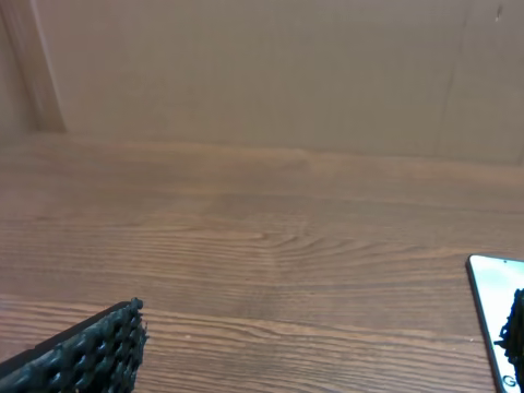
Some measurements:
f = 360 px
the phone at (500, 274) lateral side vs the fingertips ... right
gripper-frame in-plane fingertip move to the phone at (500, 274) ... right by 18 cm, down by 15 cm
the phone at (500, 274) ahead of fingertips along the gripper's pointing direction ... 21 cm
